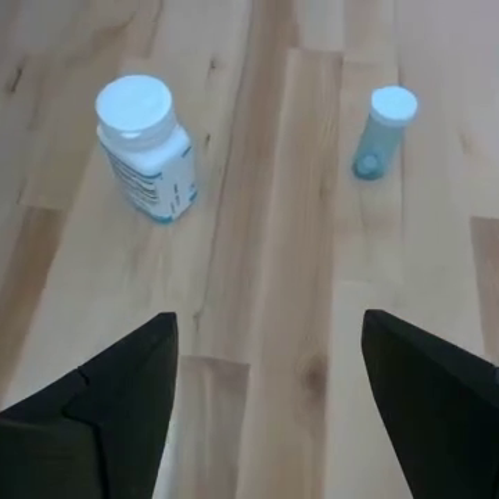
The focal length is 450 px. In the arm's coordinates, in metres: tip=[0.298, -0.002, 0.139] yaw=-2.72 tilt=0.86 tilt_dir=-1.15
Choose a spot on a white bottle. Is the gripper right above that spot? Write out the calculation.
White bottle: pixel (143, 136)
Where the gripper would land: (249, 425)
Gap right in the picture ≈ -0.054 m
Gap up in the picture ≈ 0.125 m
Picture right, in the arm's axes = (cos(yaw), sin(yaw)) = (cos(-2.72), sin(-2.72)) = (-0.912, -0.409)
Picture up, in the arm's axes = (-sin(yaw), cos(yaw)) = (0.409, -0.912)
Move = gap right * picture right + gap up * picture up = -0.054 * (-0.912, -0.409) + 0.125 * (0.409, -0.912) = (0.100, -0.092) m
New position = tip + move = (0.298, -0.002) + (0.100, -0.092) = (0.398, -0.094) m
Distance to move = sqrt(0.100^2 + (-0.092)^2) = 0.136 m
Lined up (within 0.02 m)? 0.136 >= 0.02, so no
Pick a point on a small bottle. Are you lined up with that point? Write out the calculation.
Small bottle: pixel (392, 101)
Where the gripper would land: (249, 425)
Gap right in the picture ≈ 0.084 m
Gap up in the picture ≈ 0.164 m
Picture right, in the arm's axes = (cos(yaw), sin(yaw)) = (cos(-2.72), sin(-2.72)) = (-0.912, -0.409)
Picture up, in the arm's axes = (-sin(yaw), cos(yaw)) = (0.409, -0.912)
Move = gap right * picture right + gap up * picture up = 0.084 * (-0.912, -0.409) + 0.164 * (0.409, -0.912) = (-0.010, -0.184) m
New position = tip + move = (0.298, -0.002) + (-0.010, -0.184) = (0.288, -0.186) m
Distance to move = sqrt((-0.010)^2 + (-0.184)^2) = 0.184 m
Lined up (within 0.02 m)? 0.184 >= 0.02, so no
